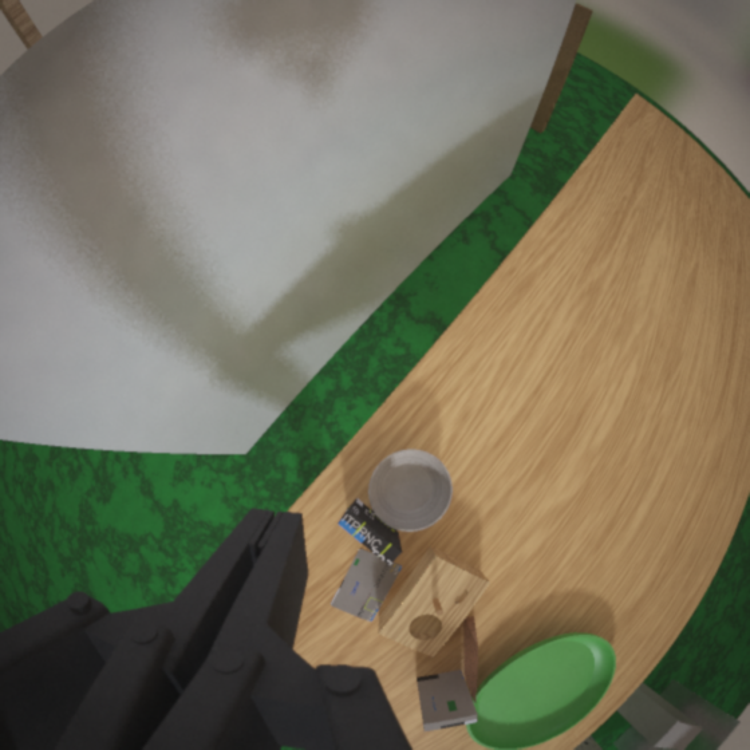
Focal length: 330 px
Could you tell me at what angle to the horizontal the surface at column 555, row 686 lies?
0 degrees

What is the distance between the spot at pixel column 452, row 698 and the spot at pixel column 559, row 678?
7.4 inches

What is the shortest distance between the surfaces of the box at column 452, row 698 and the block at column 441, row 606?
2.4 inches

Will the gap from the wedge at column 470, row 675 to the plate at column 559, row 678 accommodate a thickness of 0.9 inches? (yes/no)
no

